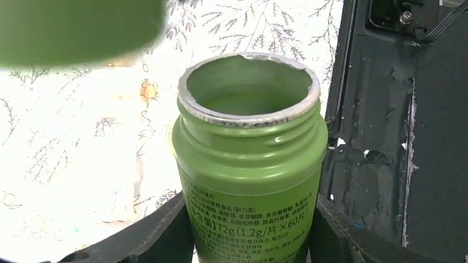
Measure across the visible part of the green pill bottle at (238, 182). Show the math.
Physical size: about 4.3 cm
Edges: (180, 174), (316, 194)
Size in the image = sqrt((316 - 180)^2 + (194 - 174)^2) = 137 px
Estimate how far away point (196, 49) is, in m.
0.287
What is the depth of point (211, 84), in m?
0.106
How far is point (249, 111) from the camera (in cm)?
11.6
